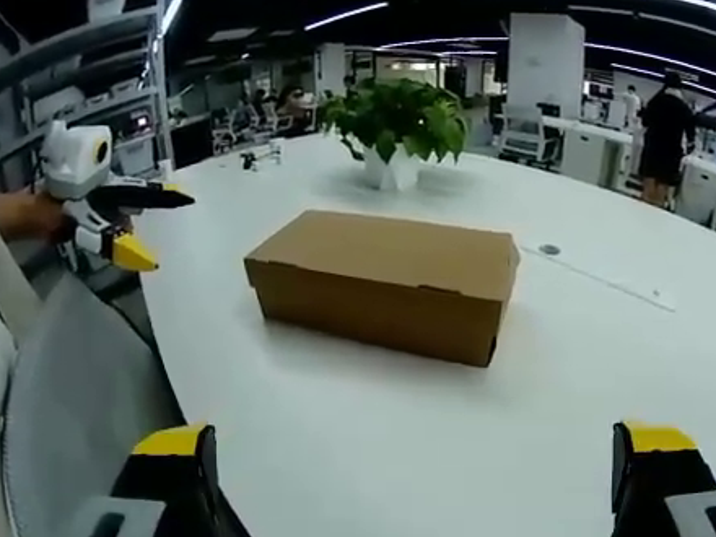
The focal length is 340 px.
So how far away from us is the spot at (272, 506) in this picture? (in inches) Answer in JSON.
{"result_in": 8.8}
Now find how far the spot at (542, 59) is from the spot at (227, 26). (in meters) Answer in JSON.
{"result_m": 5.538}
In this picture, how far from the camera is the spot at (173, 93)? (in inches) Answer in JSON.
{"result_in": 216.5}
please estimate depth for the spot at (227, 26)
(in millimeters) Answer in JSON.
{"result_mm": 4835}
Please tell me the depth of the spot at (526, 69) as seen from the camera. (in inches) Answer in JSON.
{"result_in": 175.6}
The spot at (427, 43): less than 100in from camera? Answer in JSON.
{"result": false}
